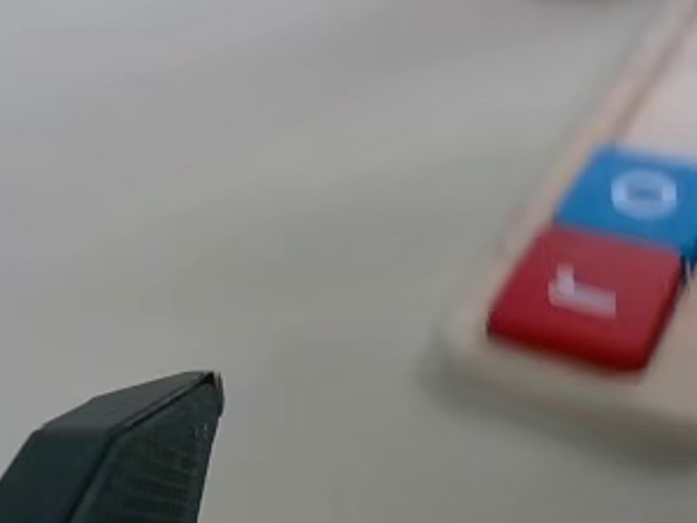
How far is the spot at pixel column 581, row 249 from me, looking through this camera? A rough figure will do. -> Maybe 18 centimeters.
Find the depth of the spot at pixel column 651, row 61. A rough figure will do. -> Somewhere near 24 centimeters.
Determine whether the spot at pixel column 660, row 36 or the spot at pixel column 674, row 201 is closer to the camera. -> The spot at pixel column 674, row 201, it seems.
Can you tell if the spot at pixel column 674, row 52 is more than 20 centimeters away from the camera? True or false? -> True
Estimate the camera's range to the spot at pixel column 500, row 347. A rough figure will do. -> Somewhere near 17 centimeters.
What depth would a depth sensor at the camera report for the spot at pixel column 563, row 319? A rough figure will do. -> About 16 centimeters.
